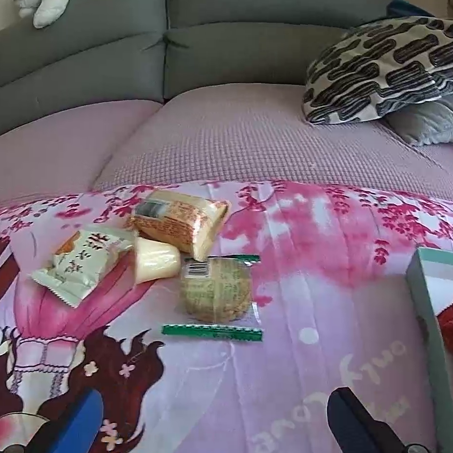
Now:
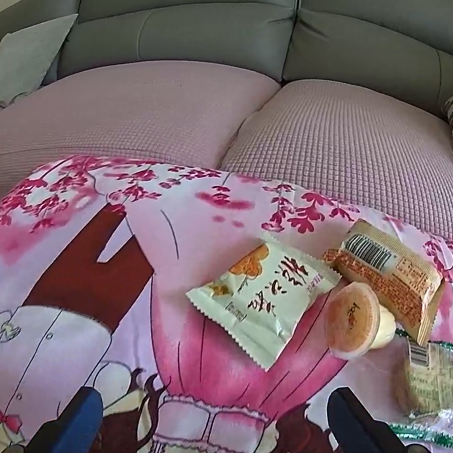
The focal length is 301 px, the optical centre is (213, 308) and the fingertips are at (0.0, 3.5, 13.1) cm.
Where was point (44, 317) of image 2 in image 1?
out of view
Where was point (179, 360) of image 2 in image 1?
[28, 316]
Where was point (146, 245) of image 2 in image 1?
[18, 256]
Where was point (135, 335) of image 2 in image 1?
[5, 307]
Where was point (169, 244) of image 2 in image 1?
[31, 251]
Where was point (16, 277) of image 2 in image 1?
out of view
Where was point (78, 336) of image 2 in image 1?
out of view
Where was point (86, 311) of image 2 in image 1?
out of view
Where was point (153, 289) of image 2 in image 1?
[18, 279]
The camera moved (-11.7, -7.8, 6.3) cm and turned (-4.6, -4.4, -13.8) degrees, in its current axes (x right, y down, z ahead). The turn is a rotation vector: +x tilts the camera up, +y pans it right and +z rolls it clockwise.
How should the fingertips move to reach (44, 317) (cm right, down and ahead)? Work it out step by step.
In image 1: out of view, so can't triangulate
Estimated depth ≈ 17.9 cm
Right of the camera ≈ -11.3 cm
Down from the camera ≈ 0.6 cm
From the fingertips = (right, down, depth) - fingertips = (-11.3, 0.6, 17.9) - (0.0, 3.5, 13.1) = (-11.3, -2.9, 4.8) cm
Between the fingers? no
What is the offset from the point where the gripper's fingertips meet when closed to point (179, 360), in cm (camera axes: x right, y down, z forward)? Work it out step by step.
In image 1: (28, 316)
Lens distortion: too large to triangulate
Estimated depth ≈ 17.2 cm
Right of the camera = (x - centre x) · depth / focal length = (179 - 213) · 17.2 / 301 = -1.9 cm
Down from the camera = (y - centre y) · depth / focal length = (360 - 308) · 17.2 / 301 = 3.0 cm
From the fingertips = (right, down, depth) - fingertips = (-1.9, 3.0, 17.2) - (0.0, 3.5, 13.1) = (-1.9, -0.5, 4.1) cm
Between the fingers? no
